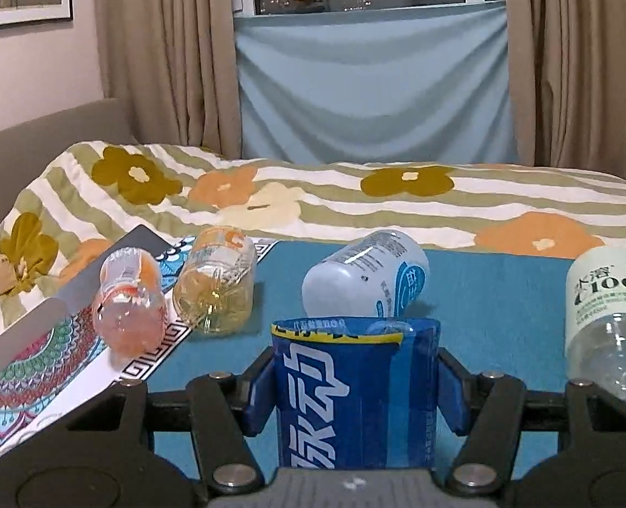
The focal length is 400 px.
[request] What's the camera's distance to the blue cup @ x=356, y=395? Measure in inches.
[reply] 4.2 in
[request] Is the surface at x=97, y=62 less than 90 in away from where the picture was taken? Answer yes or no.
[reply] yes
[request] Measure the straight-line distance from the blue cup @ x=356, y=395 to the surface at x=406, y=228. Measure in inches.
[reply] 31.0 in
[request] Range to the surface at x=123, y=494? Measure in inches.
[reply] 1.9 in
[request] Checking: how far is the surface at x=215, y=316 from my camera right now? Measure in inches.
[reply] 11.6 in
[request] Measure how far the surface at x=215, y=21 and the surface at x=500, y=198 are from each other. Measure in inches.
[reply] 49.2 in
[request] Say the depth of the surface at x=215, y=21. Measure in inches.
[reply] 54.8 in
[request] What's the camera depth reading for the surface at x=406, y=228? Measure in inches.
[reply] 34.1 in
